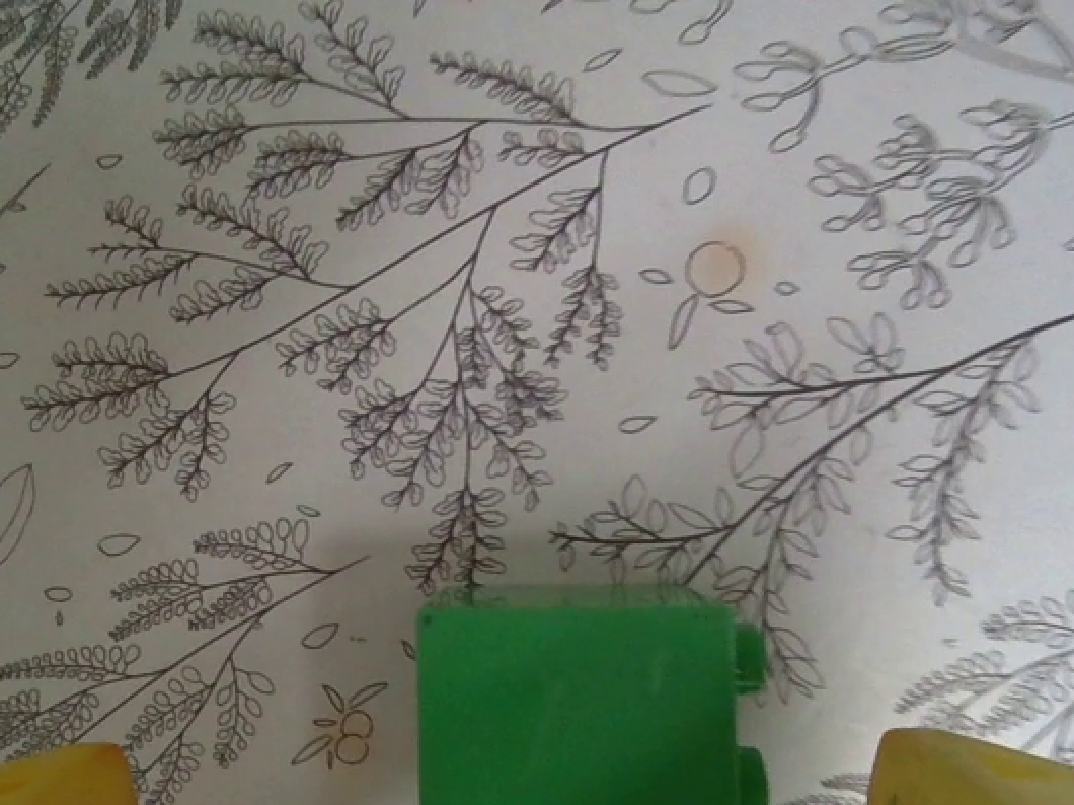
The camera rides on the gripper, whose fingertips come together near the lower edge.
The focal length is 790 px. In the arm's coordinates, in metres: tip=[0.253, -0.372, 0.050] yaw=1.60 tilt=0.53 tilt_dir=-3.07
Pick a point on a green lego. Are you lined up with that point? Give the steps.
Green lego: pixel (580, 749)
Going straight down, the gripper lands at: (500, 775)
Offset right in the picture ≈ 0.009 m
Offset up in the picture ≈ 0.003 m
Picture right, in the arm's axes = (cos(yaw), sin(yaw)) = (cos(1.60), sin(1.60)) = (-0.029, 1.000)
Picture up, in the arm's axes = (-sin(yaw), cos(yaw)) = (-1.000, -0.029)
Move = offset right × picture right + offset up × picture up = 0.009 × (-0.029, 1.000) + 0.003 × (-1.000, -0.029) = (-0.003, 0.009) m
New position = tip + move = (0.253, -0.372) + (-0.003, 0.009) = (0.250, -0.363) m
Distance to move = √((-0.003)² + 0.009²) = 0.009 m
Lined up (within 0.02 m)? 0.009 < 0.02, so yes
